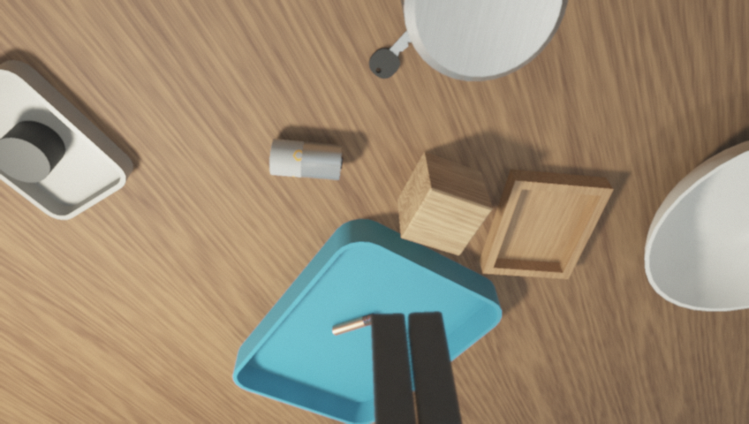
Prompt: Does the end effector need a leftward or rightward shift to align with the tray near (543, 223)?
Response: right

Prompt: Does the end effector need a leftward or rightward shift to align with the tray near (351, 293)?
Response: left

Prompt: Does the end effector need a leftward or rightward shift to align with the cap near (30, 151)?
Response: left

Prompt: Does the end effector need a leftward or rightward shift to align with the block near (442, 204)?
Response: right

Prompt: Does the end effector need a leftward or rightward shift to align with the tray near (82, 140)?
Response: left

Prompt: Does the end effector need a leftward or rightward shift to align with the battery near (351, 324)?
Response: left

